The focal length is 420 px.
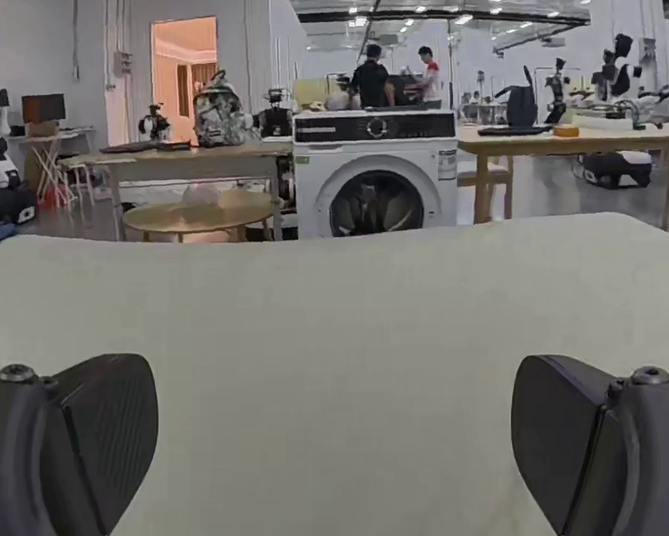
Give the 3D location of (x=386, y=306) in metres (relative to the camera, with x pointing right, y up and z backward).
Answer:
(0.083, -0.064, -0.676)

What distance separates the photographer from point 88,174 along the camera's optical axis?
389.0 centimetres

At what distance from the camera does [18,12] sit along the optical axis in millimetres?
3798

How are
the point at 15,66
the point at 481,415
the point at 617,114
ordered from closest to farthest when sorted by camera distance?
the point at 481,415 < the point at 617,114 < the point at 15,66

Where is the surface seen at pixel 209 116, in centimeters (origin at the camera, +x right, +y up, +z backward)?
(-51.8, 60.5, -159.5)

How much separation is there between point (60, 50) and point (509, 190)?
20.299ft

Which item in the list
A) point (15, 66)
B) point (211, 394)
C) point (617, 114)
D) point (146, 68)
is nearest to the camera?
point (211, 394)

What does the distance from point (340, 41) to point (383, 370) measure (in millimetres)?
8403

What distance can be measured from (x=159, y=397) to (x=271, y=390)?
13.5 cm

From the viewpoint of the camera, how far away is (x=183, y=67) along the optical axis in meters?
6.005

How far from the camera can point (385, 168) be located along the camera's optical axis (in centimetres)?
143.2

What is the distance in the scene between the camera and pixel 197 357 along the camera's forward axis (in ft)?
1.820

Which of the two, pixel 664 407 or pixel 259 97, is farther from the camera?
pixel 259 97

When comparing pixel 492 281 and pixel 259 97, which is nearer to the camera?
pixel 492 281

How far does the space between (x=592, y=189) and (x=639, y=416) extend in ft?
15.571

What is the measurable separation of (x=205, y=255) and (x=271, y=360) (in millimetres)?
463

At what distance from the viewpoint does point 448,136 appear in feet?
4.565

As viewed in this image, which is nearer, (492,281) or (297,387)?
(297,387)

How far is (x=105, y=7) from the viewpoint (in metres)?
4.650

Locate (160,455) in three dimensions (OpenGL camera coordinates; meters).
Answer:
(-0.170, -0.197, -0.386)

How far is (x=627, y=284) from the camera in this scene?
0.637m

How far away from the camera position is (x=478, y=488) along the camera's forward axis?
1.117 ft

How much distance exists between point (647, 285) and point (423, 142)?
94.6 cm
